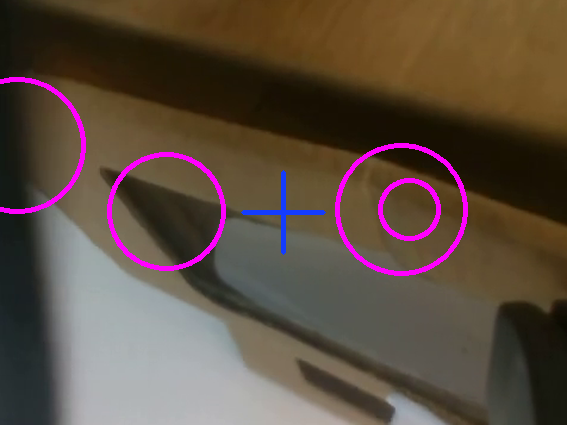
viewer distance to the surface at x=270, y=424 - 41 centimeters
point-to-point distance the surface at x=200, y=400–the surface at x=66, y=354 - 11 centimeters
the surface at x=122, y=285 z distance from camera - 50 centimeters
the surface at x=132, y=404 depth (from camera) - 45 centimeters
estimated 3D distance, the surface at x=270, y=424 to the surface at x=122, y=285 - 15 centimeters
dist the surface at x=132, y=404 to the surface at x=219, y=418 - 6 centimeters
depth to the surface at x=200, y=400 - 43 centimeters
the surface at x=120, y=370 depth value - 46 centimeters
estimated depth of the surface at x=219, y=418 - 42 centimeters
